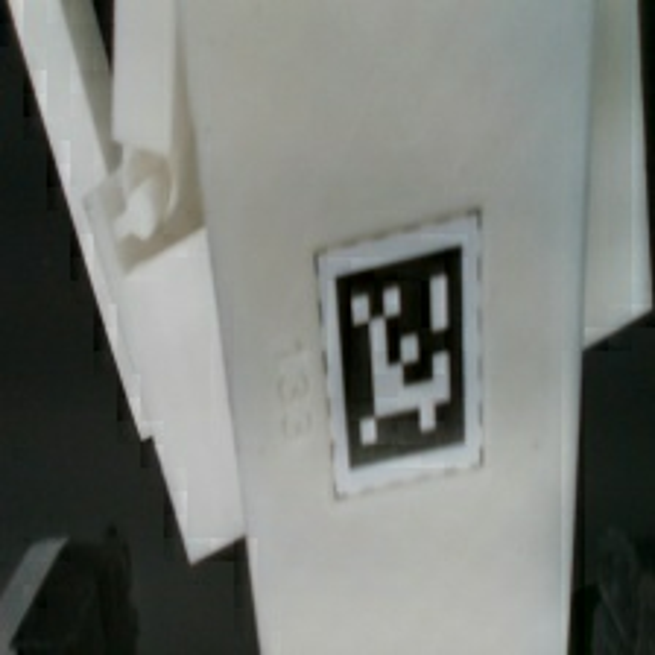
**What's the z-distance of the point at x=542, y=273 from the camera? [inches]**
Roughly 2.8 in

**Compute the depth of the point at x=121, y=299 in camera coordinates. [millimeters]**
Roughly 112 mm

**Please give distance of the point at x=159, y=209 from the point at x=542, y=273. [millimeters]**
Roughly 81 mm

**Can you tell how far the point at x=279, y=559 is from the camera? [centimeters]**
Roughly 8.2 cm

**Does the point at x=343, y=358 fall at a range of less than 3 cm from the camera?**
No

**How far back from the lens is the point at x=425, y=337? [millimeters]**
Roughly 74 mm

